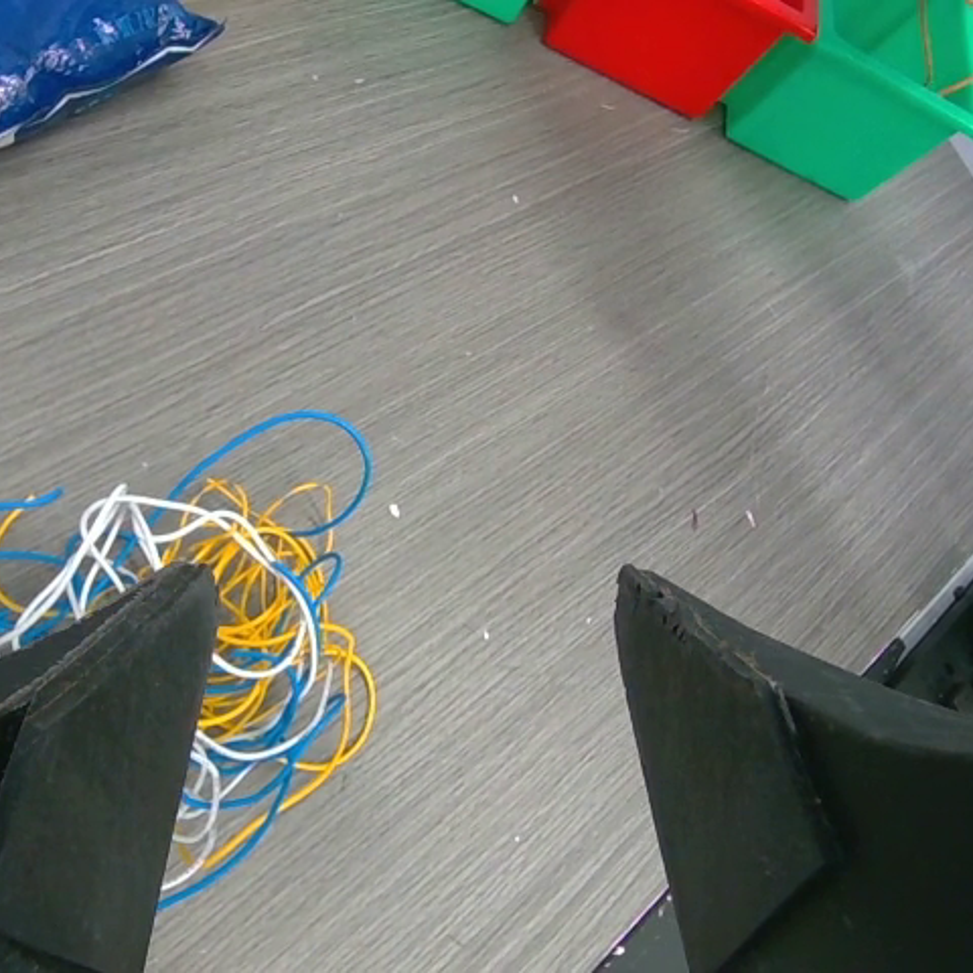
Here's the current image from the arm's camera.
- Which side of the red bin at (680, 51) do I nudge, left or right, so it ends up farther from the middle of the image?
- Left
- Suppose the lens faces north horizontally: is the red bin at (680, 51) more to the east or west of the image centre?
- East
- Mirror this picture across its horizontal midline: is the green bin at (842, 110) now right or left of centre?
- Right
